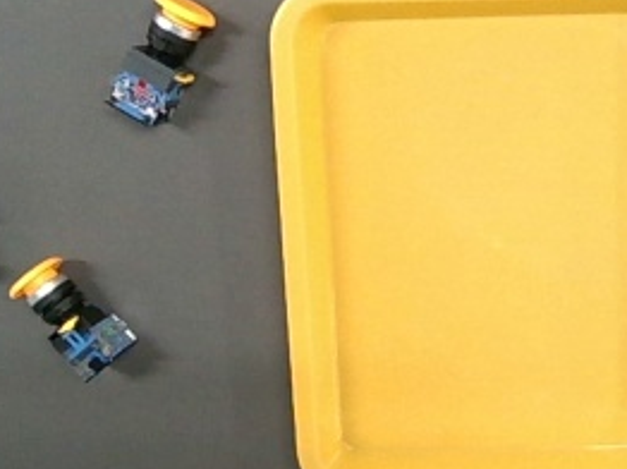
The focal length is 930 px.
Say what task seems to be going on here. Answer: The push-button switches on the surface are probably going to be picked up and put in the tray.
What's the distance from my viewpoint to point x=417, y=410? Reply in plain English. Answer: The camera is 624 mm from point x=417, y=410.
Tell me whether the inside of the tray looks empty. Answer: Yes, nothing can be seen inside the visible part of the tray.
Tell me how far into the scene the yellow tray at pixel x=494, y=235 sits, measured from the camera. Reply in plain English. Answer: Somewhere near 591 mm.
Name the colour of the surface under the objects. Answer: Dark grey
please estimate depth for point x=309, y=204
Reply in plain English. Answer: I'd estimate 592 mm.
